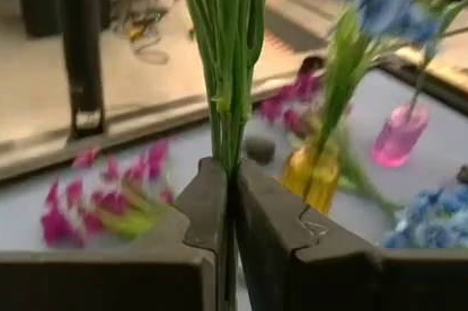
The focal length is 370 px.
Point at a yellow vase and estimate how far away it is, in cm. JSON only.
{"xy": [303, 169], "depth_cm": 36.0}
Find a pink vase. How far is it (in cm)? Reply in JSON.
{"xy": [404, 126], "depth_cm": 48.1}
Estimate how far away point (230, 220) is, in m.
0.091
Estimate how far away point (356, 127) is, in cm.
57.3
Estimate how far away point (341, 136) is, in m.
0.513
